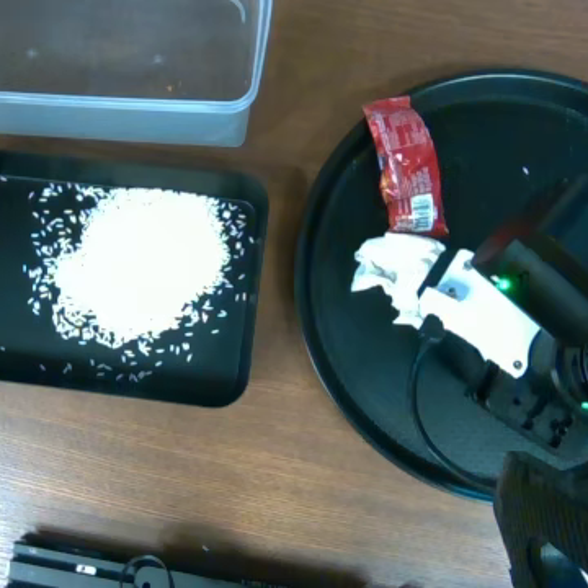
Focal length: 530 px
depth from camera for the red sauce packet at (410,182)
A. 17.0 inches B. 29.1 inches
A

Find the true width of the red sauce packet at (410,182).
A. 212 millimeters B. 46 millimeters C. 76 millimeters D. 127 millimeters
B

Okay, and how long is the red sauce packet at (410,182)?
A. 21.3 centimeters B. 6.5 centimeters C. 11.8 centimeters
C

